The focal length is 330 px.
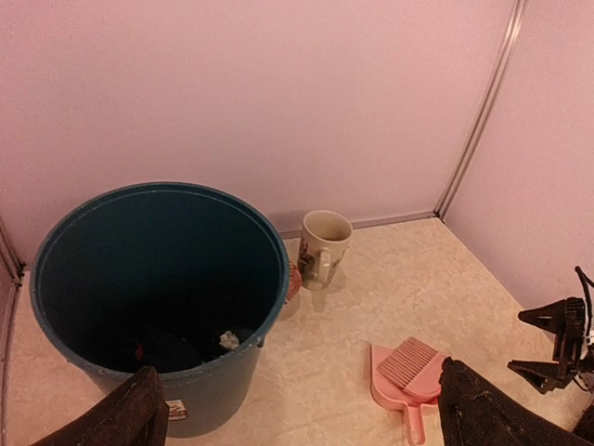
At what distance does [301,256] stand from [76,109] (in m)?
0.48

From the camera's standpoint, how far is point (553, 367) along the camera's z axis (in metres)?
0.30

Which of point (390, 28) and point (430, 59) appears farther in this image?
point (430, 59)

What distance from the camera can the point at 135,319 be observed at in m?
0.43

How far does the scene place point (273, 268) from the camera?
0.33m

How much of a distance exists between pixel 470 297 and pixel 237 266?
590 mm

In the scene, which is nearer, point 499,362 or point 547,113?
point 499,362

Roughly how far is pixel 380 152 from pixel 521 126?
412mm

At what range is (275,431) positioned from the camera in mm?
408

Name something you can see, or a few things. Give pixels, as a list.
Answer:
- paper scraps (229, 341)

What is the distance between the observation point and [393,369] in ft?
1.68

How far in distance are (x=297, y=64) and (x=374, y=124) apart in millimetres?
239

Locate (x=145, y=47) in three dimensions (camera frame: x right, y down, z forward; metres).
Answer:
(-0.234, -0.269, 0.416)

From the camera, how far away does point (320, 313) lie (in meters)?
0.60

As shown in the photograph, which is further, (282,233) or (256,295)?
(282,233)

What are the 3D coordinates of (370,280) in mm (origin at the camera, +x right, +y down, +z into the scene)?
(159, 123, 696)

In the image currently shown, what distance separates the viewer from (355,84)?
0.61m

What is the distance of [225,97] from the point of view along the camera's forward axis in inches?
20.81
